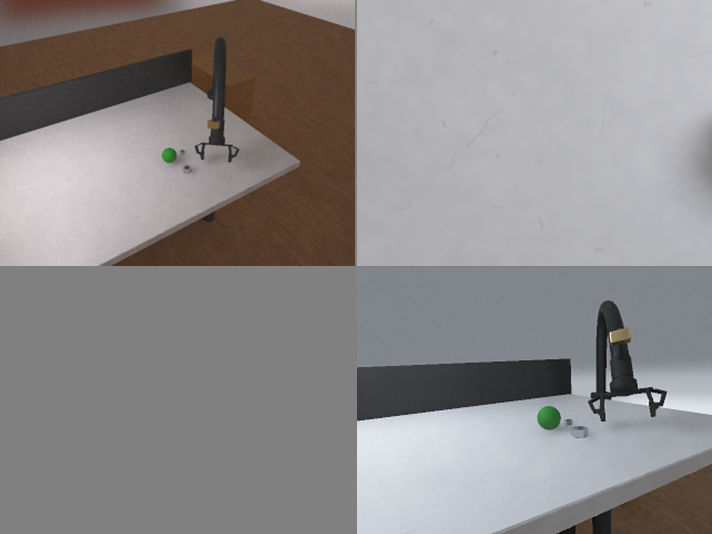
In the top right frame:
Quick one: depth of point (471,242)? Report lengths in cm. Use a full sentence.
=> Relative to the camera, point (471,242) sits at a depth of 18.4 centimetres.
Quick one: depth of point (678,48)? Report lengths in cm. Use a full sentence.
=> Relative to the camera, point (678,48) sits at a depth of 19.6 centimetres.
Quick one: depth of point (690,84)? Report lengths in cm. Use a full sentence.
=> Relative to the camera, point (690,84) sits at a depth of 19.3 centimetres.
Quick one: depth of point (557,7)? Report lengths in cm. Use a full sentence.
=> Relative to the camera, point (557,7) sits at a depth of 20.2 centimetres.
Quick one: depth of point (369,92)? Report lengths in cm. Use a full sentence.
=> Relative to the camera, point (369,92) sits at a depth of 19.7 centimetres.
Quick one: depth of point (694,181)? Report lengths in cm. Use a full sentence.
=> Relative to the camera, point (694,181) sits at a depth of 18.5 centimetres.
